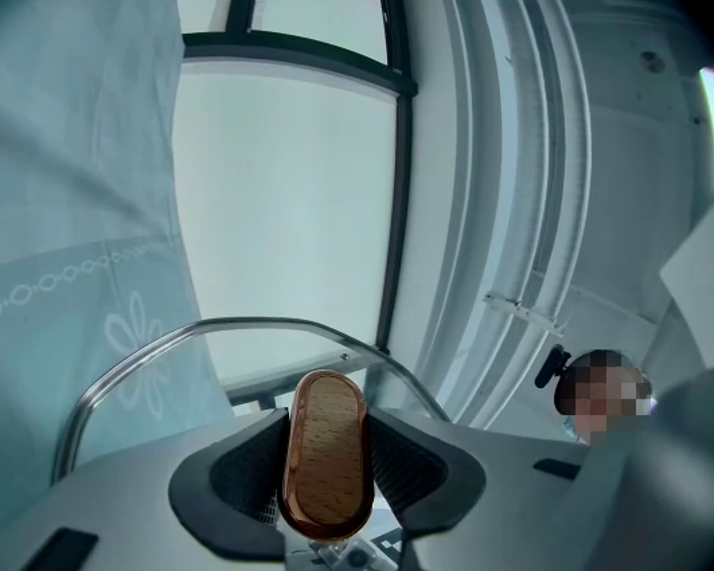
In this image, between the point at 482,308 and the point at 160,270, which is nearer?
the point at 160,270

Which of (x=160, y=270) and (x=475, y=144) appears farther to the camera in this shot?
(x=475, y=144)

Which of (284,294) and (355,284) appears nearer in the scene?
(284,294)

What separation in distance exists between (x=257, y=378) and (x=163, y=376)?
0.951m

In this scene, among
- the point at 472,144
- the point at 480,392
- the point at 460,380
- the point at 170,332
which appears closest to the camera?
the point at 170,332

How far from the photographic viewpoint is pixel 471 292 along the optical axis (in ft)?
3.696

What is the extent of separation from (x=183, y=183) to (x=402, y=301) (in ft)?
4.273

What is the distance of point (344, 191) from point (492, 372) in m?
1.293

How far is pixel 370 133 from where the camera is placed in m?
0.985

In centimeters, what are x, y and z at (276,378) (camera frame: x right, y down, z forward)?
(-46.5, 54.2, 104.3)

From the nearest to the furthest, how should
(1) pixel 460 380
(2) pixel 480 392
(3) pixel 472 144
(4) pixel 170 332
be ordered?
(4) pixel 170 332
(3) pixel 472 144
(2) pixel 480 392
(1) pixel 460 380

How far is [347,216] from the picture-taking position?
3.487 ft

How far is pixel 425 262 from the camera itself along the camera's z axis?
3.654 feet

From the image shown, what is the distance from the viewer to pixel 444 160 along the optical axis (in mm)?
921

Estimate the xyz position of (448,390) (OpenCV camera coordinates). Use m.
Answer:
(0.656, 0.710, 1.263)

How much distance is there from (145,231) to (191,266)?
62.7cm

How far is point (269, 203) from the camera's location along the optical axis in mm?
827

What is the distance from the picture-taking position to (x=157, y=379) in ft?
0.594

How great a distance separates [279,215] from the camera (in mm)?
866

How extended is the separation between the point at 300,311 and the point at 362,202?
2.250 ft

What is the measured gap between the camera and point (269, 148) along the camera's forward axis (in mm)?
755

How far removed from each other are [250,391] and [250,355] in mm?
210

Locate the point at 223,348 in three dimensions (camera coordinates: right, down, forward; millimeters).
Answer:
(-684, 320, 875)
